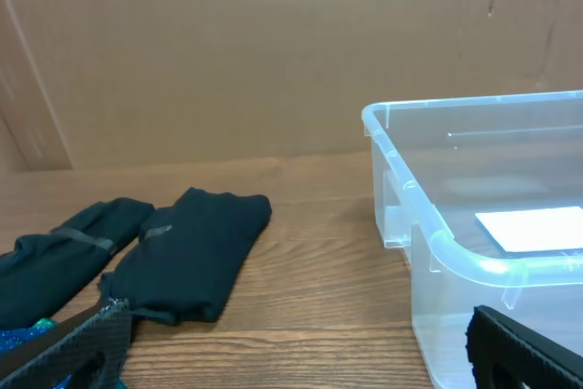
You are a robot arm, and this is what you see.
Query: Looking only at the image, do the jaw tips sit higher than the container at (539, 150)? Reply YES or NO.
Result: NO
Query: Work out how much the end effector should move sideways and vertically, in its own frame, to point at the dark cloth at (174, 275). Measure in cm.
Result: Left 11.0 centimetres, then down 12.7 centimetres
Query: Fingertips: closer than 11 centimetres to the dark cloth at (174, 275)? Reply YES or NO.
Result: NO
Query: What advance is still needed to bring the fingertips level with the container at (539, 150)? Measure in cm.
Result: 30.9 centimetres
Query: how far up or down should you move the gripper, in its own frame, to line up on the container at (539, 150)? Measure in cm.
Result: Down 5.6 centimetres
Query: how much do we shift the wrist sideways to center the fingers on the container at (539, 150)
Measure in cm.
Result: Right 27.5 centimetres
